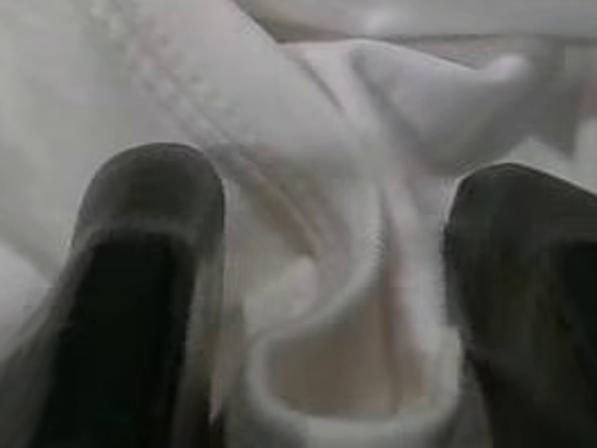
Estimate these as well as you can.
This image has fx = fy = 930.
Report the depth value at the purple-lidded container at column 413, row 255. This image doesn't seem to have a purple-lidded container in it.
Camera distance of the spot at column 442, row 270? around 0.100 meters
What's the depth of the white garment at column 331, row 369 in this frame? around 0.087 meters
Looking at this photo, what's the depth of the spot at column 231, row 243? around 0.099 meters
